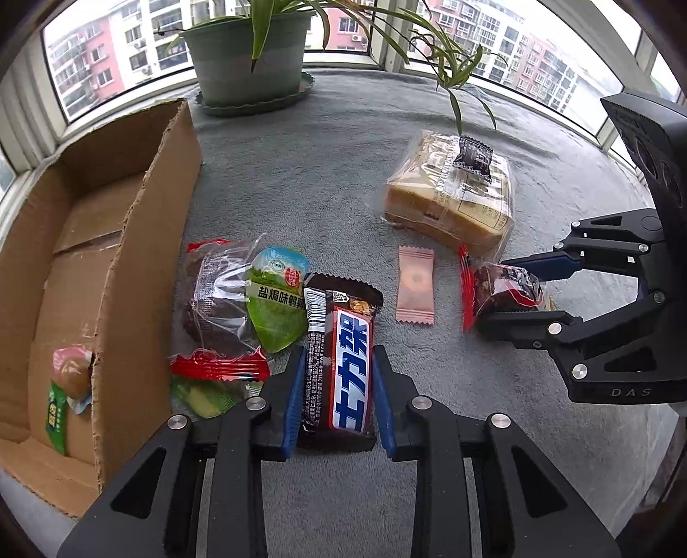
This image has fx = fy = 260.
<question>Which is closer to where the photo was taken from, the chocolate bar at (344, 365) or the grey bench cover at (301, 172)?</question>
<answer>Looks like the chocolate bar.</answer>
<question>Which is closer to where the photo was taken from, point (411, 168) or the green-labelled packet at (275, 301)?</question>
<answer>Looks like the green-labelled packet at (275, 301).</answer>
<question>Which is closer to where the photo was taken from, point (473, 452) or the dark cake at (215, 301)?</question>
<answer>Looks like point (473, 452).</answer>
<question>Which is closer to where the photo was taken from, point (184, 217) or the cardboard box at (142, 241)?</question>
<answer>Looks like the cardboard box at (142, 241).</answer>
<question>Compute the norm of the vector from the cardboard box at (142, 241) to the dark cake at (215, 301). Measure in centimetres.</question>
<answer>approx 4.5 cm</answer>
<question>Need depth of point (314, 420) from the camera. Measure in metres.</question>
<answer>Roughly 0.095 m.</answer>
